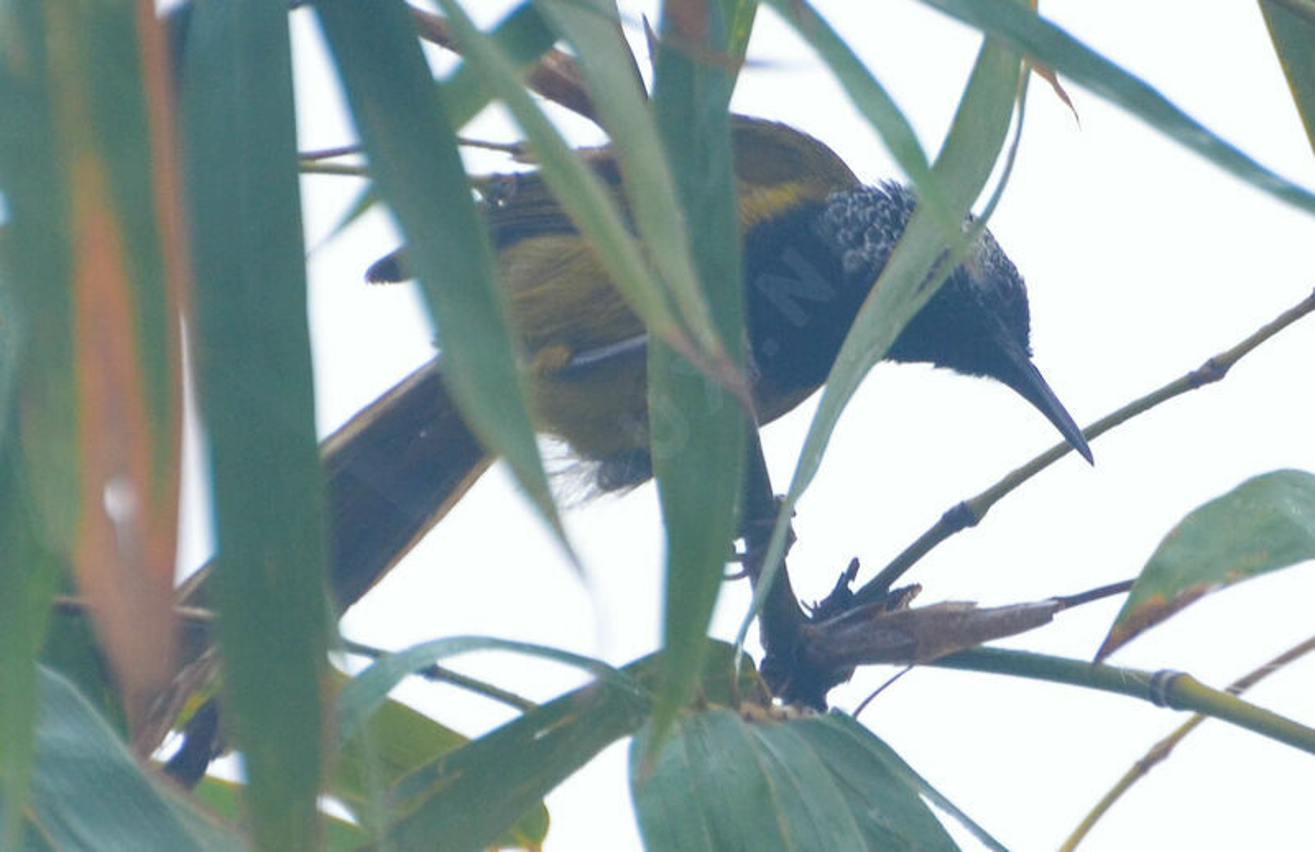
[INFO] camera depth of the orange-tinged leaf near (117, 458): 0.398 m
